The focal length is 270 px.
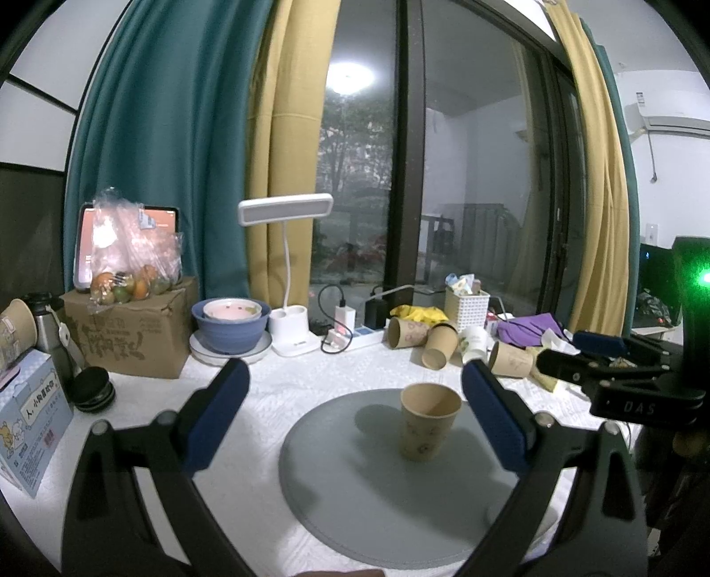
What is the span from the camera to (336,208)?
72.1 cm

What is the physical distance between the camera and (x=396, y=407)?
1.296 ft

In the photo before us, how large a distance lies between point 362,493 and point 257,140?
58.9cm

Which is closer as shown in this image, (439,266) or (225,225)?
(225,225)

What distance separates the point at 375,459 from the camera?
282mm

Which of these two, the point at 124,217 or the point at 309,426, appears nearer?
the point at 309,426

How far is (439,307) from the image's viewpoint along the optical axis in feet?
2.65

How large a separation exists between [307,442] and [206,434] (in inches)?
10.95

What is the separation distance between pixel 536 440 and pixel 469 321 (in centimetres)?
65.9

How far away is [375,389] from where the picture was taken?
447 millimetres

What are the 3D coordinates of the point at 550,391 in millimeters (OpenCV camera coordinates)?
(383, 202, 395)

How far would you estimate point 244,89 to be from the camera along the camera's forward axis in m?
0.40

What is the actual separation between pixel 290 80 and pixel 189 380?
0.60 m

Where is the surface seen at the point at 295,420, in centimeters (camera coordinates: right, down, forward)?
(-8.2, 18.9, 34.8)

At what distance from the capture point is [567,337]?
56.6 centimetres

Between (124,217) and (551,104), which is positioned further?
(551,104)

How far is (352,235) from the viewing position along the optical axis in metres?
0.76
